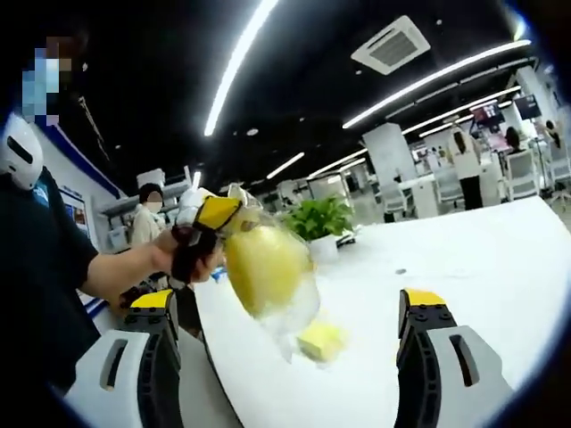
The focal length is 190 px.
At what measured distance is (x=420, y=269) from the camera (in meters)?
0.464

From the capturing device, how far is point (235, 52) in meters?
1.301

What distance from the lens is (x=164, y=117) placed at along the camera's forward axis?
218.6 centimetres

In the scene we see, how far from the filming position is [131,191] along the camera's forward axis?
3.396m

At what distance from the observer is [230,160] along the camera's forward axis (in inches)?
179.53

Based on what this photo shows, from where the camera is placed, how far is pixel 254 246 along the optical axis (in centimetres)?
13.9

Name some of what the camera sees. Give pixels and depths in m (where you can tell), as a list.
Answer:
- clear plastic bag (294, 314)
- potted green plant (319, 218): 0.847 m
- rounded yellow silicone block (263, 263): 0.133 m
- small yellow silicone block (321, 341): 0.311 m
- dark shirt (40, 259)
- white table (482, 259)

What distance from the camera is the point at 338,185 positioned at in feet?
18.389

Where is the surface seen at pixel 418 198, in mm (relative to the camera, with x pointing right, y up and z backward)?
(2123, 201, -2516)

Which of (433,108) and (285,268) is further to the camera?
(433,108)

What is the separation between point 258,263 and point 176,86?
271.9 cm

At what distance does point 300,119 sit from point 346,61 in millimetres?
1715

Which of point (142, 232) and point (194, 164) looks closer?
point (142, 232)

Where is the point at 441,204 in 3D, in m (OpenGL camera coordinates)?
(2.429, 0.097, -2.255)

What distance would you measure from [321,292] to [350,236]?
0.565 meters

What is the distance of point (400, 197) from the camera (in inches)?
111.64

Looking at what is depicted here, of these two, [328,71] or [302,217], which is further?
[328,71]

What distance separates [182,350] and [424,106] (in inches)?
248.24
